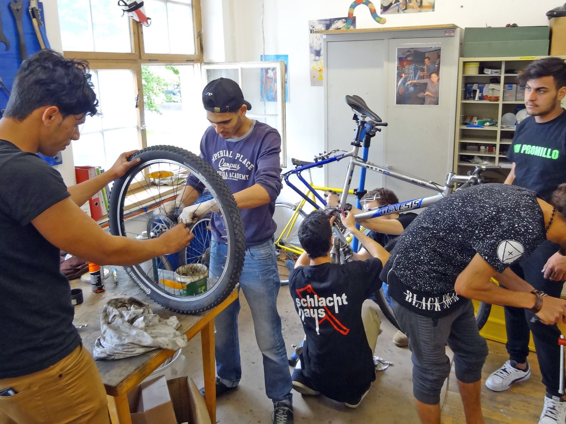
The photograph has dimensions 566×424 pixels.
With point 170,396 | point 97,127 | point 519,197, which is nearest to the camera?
point 519,197

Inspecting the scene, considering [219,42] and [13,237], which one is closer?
[13,237]

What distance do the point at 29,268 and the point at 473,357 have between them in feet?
4.91

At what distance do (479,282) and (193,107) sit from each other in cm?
309

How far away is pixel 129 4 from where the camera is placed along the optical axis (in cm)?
294

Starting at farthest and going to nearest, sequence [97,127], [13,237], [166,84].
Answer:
[166,84], [97,127], [13,237]

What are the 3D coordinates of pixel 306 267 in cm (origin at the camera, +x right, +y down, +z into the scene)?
(10, 23, 190)

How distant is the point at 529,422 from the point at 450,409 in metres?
0.33

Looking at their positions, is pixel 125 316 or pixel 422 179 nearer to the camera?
pixel 125 316

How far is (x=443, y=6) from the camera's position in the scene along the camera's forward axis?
3376mm

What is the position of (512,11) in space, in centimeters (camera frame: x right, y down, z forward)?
(161, -141, 319)

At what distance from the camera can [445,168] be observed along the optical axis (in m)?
3.29

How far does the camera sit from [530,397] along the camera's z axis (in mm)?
2161

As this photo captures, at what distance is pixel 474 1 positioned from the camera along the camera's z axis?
328 cm

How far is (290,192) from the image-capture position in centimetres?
420

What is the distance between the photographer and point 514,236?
1256mm

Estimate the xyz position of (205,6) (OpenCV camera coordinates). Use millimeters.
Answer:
(-636, -1689, 3799)

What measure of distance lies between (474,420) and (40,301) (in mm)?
1628

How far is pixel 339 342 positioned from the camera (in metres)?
1.92

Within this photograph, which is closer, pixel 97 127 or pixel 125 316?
pixel 125 316

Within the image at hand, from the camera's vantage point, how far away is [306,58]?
3.93 m

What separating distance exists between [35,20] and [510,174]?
238 cm

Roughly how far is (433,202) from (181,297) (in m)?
1.55
